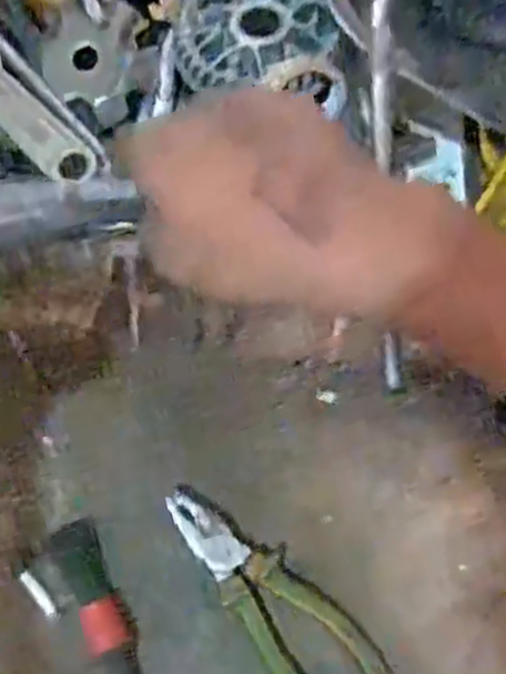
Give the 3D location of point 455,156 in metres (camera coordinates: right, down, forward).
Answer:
(0.116, -0.105, 0.526)

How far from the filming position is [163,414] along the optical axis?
555 millimetres

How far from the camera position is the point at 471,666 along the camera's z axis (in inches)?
20.88

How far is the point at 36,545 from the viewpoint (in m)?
0.518

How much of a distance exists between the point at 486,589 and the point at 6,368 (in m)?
0.341

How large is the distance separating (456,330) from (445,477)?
26.2 centimetres

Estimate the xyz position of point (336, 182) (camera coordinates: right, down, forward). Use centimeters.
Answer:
(2.7, -5.1, 29.2)

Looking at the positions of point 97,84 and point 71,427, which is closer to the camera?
point 97,84

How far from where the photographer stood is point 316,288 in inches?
11.34

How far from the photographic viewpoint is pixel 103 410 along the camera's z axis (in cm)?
55.3

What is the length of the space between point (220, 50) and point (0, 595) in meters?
0.353

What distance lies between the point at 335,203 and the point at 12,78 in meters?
0.257

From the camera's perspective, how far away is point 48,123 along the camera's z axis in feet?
1.477

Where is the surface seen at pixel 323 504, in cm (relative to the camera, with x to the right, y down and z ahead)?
(4.5, 11.1, 55.7)

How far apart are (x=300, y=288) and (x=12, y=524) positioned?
1.032 feet

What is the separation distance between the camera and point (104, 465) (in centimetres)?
54.4

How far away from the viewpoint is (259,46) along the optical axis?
488 mm

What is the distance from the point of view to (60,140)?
44.6cm

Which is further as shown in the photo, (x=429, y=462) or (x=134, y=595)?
(x=429, y=462)

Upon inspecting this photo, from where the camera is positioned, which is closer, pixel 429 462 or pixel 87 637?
pixel 87 637

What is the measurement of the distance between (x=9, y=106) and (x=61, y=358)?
0.566 feet
